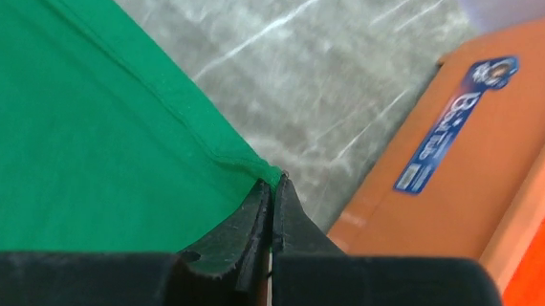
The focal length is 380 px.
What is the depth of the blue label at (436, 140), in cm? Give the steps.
Physical size ≈ 12.2 cm
Endpoints: (396, 190), (505, 55)
Apparent size = √((505 − 396)² + (190 − 55)²) = 174 px
Depth = focal length × physical size / apparent size = 380 × 12.2 / 174 = 26.6 cm
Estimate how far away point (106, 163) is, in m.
0.236
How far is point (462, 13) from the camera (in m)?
0.363
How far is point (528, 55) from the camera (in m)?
0.241
